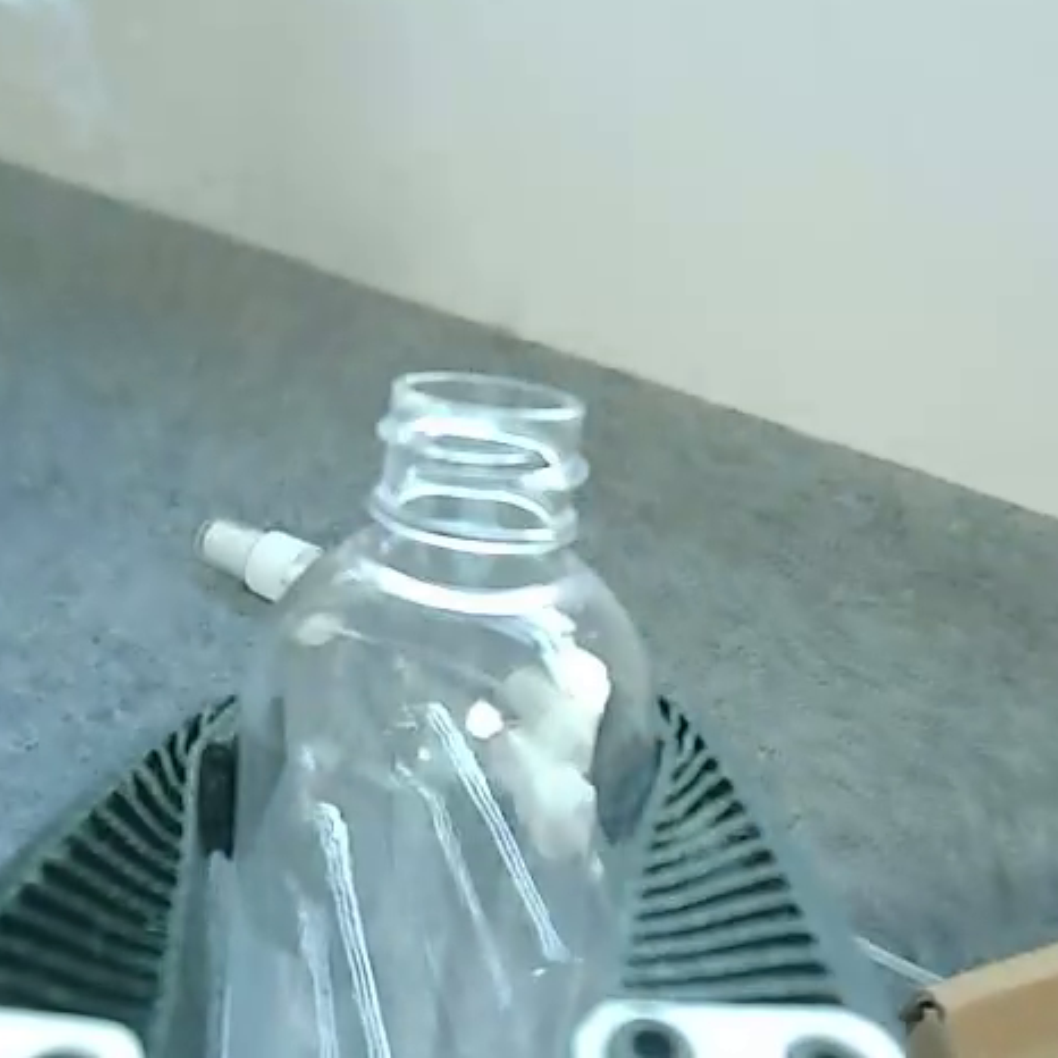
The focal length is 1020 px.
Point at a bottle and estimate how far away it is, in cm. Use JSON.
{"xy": [448, 704], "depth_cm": 10.2}
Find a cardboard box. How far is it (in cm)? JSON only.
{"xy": [1038, 1002], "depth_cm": 21.9}
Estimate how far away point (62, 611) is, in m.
0.338
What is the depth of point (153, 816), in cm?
9.9
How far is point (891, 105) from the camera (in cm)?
36.6
